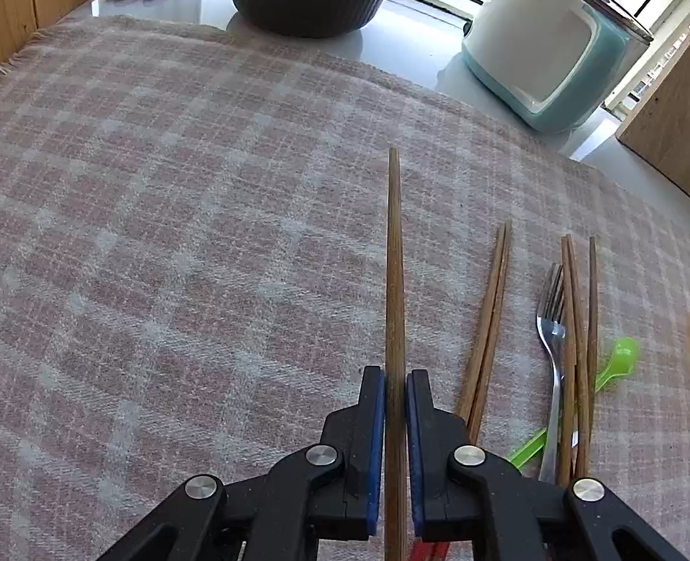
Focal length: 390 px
The metal fork is how far from the camera, in mm? Roughly is fine. Reply in plain English.

The estimated depth of the metal fork from the camera is 213 mm.

Estimate the real-world distance between the surface at column 297, row 370 and the pink plaid cloth at pixel column 139, row 231. (Unit: mm) Roughly is fine. Reply in plain English.

The pink plaid cloth at pixel column 139, row 231 lies at a distance from the surface at column 297, row 370 of about 111 mm.

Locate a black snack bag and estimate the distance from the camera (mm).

This image doesn't seem to have a black snack bag in it.

